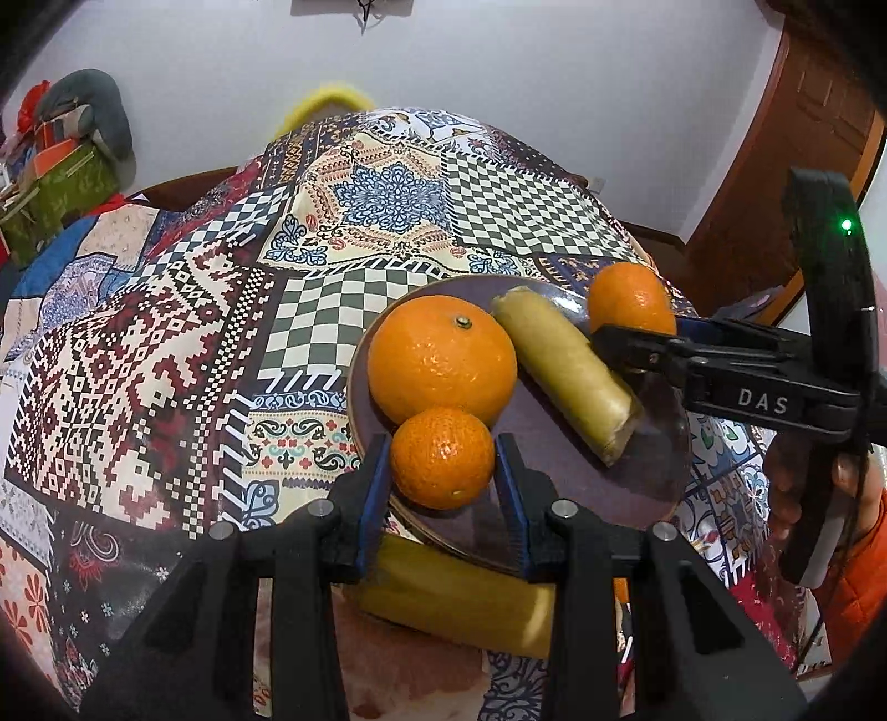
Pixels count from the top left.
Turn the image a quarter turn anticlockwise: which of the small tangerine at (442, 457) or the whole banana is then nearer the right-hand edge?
the whole banana
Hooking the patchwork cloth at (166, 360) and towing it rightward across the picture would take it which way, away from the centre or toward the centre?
toward the centre
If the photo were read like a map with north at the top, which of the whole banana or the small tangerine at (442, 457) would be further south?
the whole banana
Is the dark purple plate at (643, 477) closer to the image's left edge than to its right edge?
no
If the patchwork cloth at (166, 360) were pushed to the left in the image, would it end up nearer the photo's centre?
no
